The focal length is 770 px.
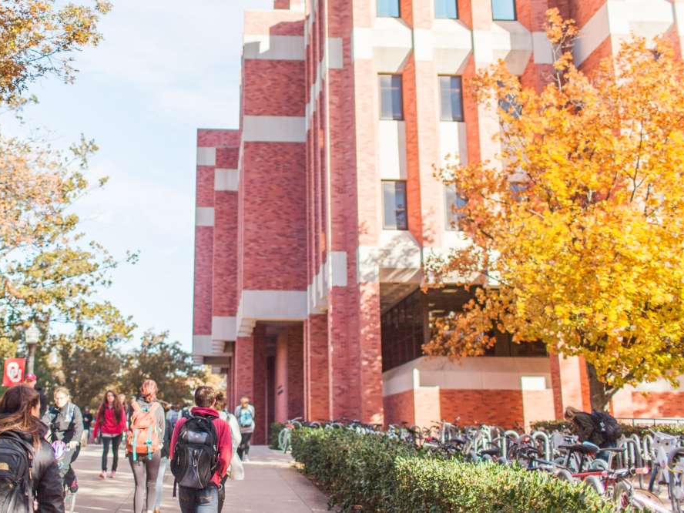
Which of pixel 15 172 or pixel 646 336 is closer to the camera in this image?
pixel 646 336

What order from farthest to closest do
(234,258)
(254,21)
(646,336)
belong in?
(234,258), (254,21), (646,336)

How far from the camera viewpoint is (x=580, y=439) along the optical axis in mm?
11606

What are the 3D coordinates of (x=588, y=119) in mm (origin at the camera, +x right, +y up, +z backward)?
(5485, 3056, -17180)

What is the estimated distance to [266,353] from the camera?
4206cm

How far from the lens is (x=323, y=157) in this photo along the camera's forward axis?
27430mm

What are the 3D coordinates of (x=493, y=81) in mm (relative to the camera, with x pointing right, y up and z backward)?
(3756, 4351, -19149)

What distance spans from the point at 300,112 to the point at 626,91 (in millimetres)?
19319

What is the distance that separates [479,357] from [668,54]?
12421mm

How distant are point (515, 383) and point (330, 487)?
14.2 metres

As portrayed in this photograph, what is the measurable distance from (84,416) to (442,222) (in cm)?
2353

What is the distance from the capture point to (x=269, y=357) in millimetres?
48738

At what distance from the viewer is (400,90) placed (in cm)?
2588

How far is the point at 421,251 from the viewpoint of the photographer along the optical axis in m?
24.0

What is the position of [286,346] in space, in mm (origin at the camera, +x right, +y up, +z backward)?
(-2775, -4455, -38112)

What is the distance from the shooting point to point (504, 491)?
6283 millimetres

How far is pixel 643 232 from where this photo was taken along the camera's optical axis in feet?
47.0

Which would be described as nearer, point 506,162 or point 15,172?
point 15,172

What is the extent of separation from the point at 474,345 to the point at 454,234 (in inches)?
214

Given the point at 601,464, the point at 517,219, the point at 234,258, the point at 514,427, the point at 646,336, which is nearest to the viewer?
the point at 601,464

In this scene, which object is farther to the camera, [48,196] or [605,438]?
[48,196]

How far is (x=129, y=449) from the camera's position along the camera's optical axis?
30.8 ft

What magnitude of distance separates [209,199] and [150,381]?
137ft
